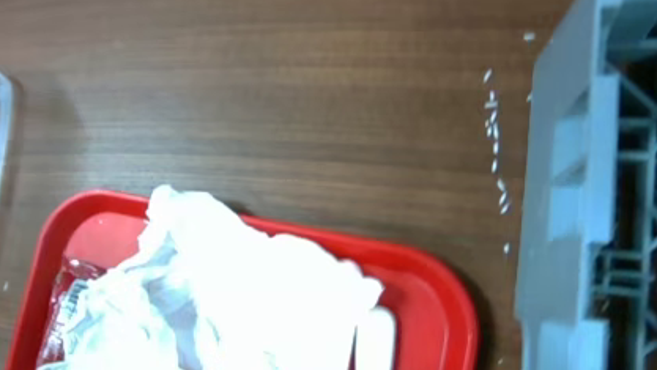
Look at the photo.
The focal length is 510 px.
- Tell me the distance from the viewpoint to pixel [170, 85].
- 37.0cm
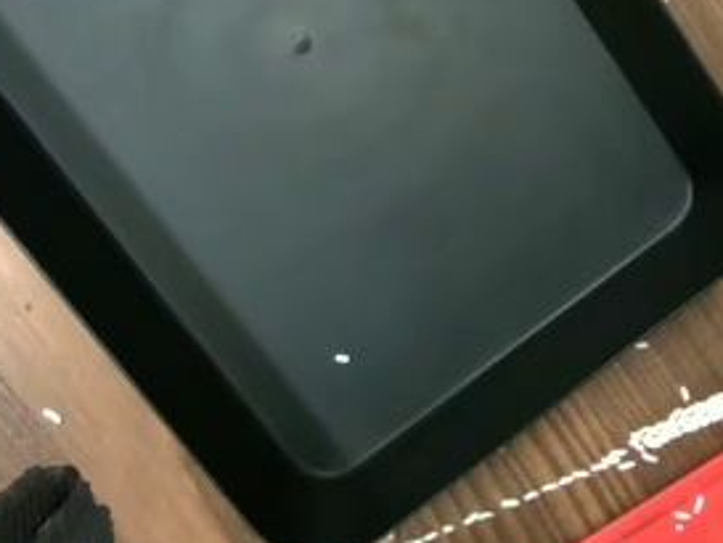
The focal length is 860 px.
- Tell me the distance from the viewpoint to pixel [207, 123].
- 28.8cm
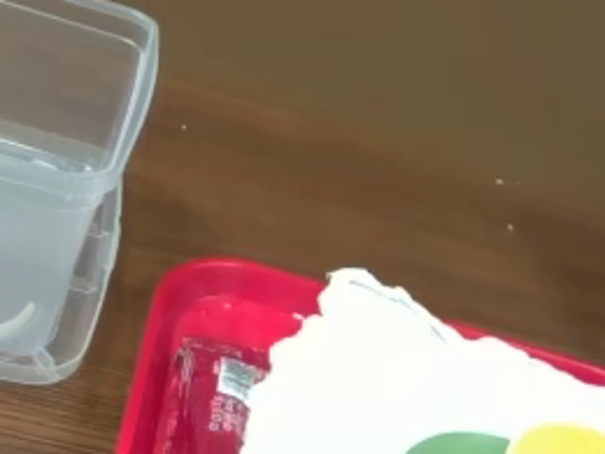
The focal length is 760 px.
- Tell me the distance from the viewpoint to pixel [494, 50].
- 61.9cm
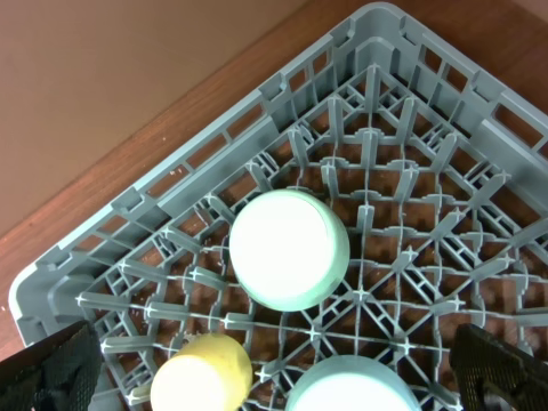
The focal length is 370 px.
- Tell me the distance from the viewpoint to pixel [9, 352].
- 45.0cm
